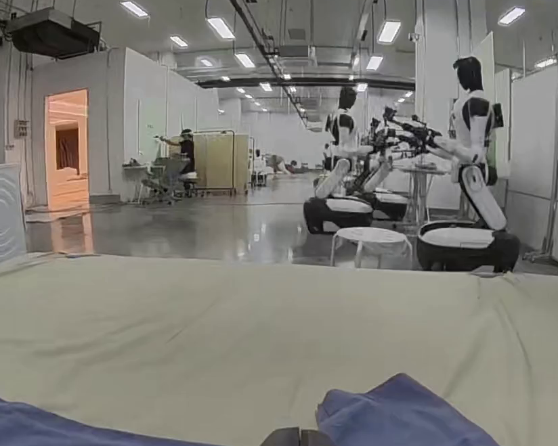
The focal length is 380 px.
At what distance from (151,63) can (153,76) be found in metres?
0.373

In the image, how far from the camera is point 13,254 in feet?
8.403

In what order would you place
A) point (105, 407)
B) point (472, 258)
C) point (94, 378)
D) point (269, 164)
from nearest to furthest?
point (105, 407) < point (94, 378) < point (472, 258) < point (269, 164)

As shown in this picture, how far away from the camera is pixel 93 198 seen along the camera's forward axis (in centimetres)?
736.3

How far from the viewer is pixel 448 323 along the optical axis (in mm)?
655

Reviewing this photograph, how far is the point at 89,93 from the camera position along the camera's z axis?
7046 mm

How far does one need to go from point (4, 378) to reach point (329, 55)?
9.247 metres

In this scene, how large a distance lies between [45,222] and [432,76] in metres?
6.608

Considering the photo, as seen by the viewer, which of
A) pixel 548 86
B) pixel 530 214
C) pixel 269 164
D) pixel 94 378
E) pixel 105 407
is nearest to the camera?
pixel 105 407

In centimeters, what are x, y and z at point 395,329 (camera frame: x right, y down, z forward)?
(20.4, 18.4, 63.5)

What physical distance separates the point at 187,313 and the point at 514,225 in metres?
4.022

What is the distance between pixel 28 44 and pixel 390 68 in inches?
290.75

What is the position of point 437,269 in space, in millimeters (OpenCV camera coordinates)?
(1075, 295, 2453)

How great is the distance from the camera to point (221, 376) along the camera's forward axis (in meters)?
0.484

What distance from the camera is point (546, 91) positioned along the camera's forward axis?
2.974 m

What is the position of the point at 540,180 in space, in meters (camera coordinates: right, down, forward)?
(2.492, -0.482, 3.145)

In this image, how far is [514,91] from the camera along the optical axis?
369.1 centimetres

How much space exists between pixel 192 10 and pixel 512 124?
7.276 meters

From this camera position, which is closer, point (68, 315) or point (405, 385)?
point (405, 385)

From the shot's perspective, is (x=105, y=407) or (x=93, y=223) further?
(x=93, y=223)

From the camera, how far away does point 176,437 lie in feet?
1.160

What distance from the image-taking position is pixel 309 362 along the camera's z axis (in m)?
0.525
